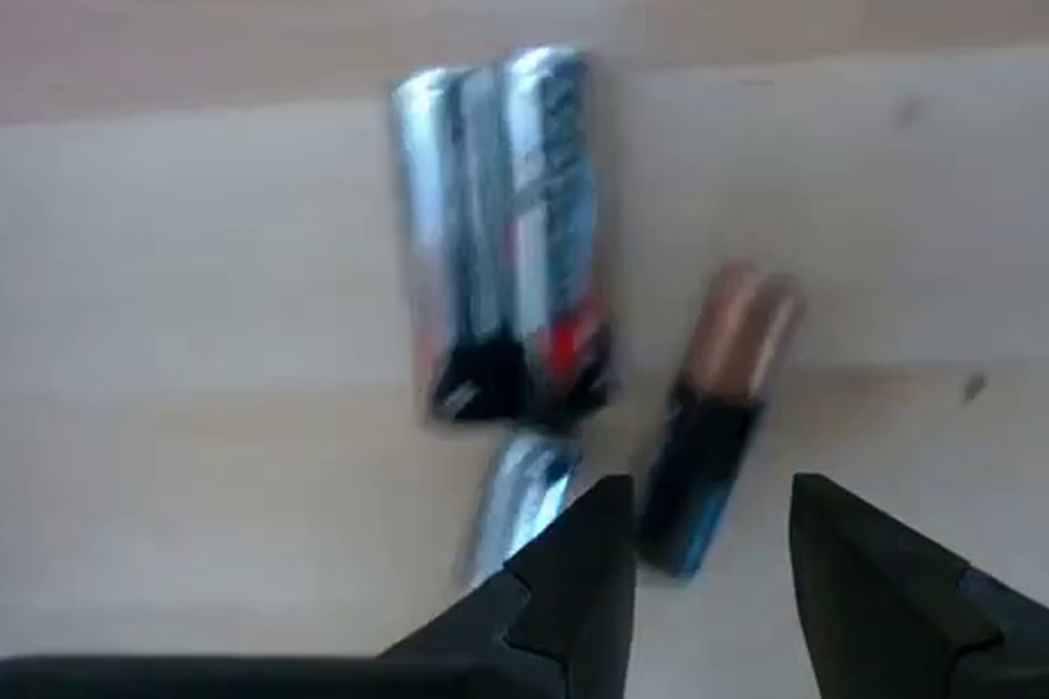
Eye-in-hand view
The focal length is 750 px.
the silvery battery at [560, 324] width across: 1.3 cm
